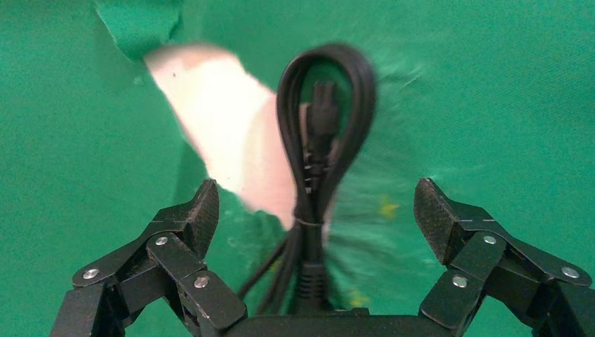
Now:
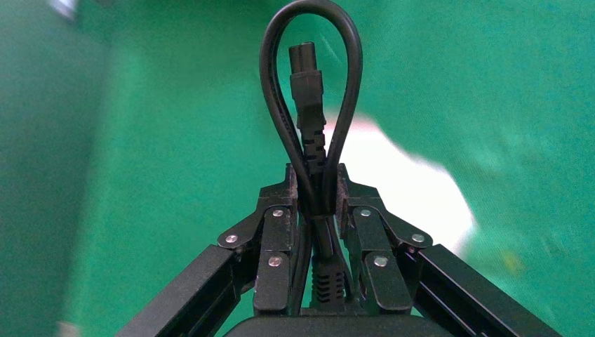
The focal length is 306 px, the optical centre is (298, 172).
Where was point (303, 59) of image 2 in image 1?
moved
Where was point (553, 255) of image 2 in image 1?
[409, 139]
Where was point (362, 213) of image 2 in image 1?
on the gripper
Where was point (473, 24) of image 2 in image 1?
out of view
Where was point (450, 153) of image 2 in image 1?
[287, 16]
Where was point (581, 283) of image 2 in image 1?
[437, 170]
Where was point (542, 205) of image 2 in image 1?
[396, 76]
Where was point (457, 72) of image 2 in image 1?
out of view
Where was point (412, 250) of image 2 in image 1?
on the gripper
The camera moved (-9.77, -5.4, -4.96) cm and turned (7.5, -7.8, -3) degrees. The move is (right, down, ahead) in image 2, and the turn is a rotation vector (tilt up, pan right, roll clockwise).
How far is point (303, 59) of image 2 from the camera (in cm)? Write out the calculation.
Match in image 1: it moved, so can't triangulate
Estimated depth ≈ 14.5 cm
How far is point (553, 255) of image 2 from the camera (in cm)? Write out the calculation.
Match in image 1: (409, 139)
Lens distortion: small
Without the rotation = (409, 139) rotated by (-7.5, 7.8, 3) degrees = (459, 186)
Shift in x = 459 - 553 = -94 px
Pixels from centre = 459 - 298 = 161 px
Depth = (focal length · move right - pixels from centre · move ahead) / shift = (306 · (-9.77) - 161 · (-4.96)) / (-94) = (-2989.62 - (-798.56)) / (-94) = -2191.06 / (-94) = 23.3 cm
